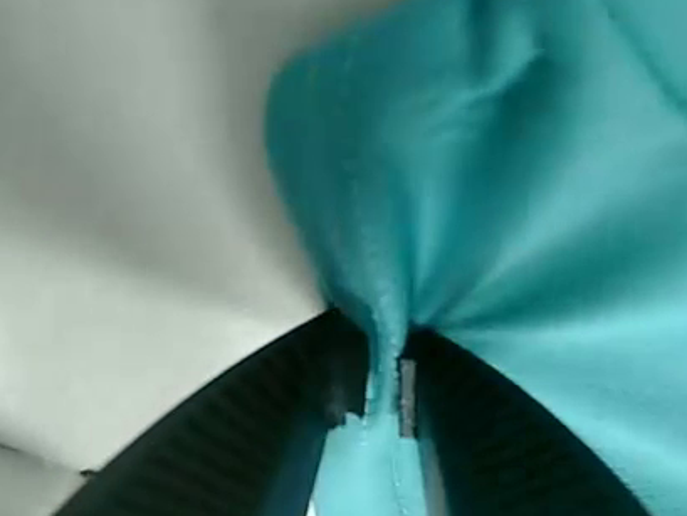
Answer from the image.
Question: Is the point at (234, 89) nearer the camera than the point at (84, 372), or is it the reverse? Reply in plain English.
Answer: The point at (234, 89) is in front.

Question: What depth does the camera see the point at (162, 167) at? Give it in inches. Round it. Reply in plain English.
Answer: The depth is 4 inches.

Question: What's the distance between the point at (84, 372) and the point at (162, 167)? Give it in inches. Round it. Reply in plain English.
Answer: About 2 inches, straight-line.

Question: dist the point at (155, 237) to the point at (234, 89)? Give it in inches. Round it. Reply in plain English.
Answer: About 1 inch, straight-line.

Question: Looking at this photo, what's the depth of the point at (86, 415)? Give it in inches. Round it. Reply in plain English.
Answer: I'd say 6 inches.

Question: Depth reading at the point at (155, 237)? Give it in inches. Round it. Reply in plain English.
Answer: The depth is 4 inches.

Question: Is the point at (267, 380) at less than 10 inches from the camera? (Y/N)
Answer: Y

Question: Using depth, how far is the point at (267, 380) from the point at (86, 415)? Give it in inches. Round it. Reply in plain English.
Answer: Somewhere around 2 inches.

